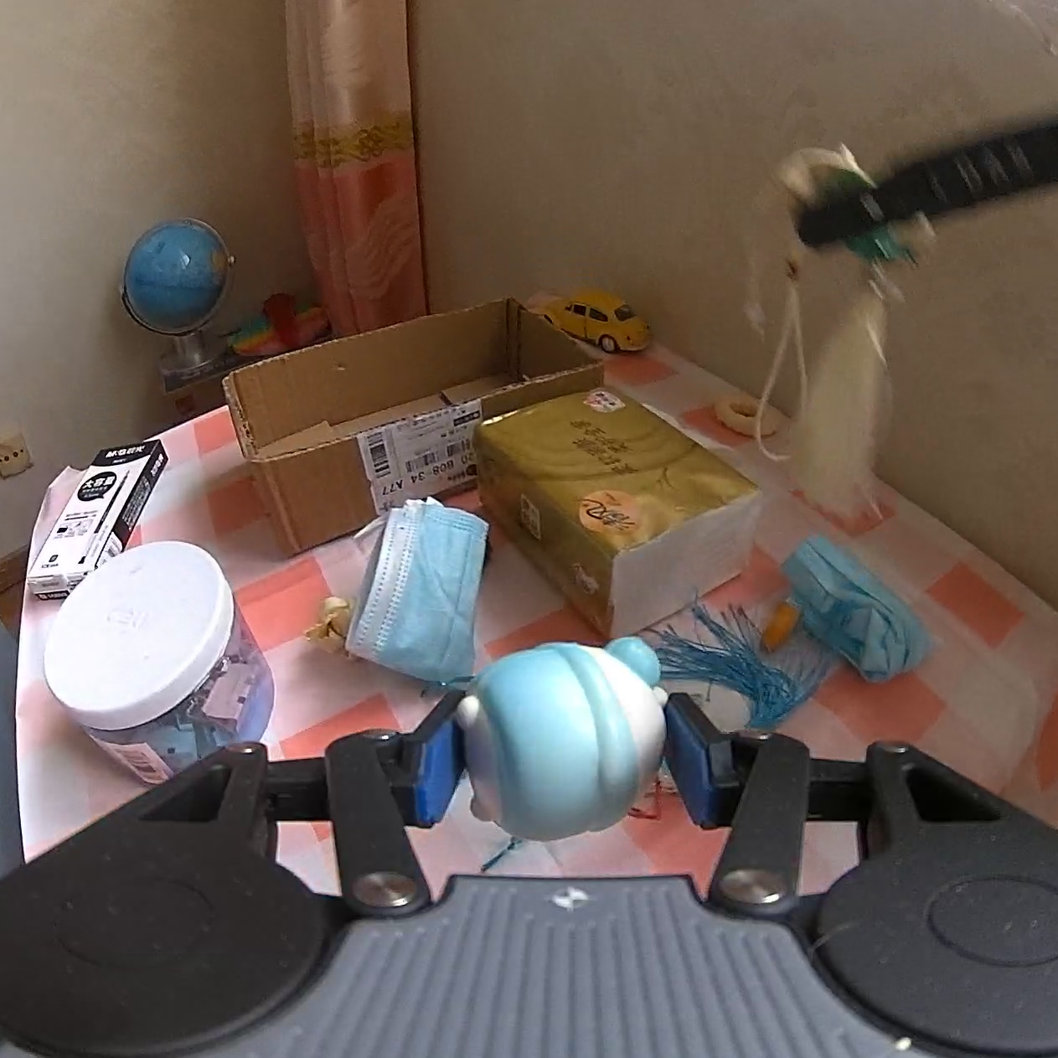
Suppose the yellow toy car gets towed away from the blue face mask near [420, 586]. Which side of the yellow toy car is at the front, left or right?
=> Right
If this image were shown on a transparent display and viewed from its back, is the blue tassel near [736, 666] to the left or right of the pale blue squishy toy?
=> Left
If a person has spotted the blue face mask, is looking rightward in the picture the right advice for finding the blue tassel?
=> Yes
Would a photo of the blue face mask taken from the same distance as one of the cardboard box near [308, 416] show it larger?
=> No
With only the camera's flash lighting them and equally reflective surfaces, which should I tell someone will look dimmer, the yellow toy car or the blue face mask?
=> The yellow toy car
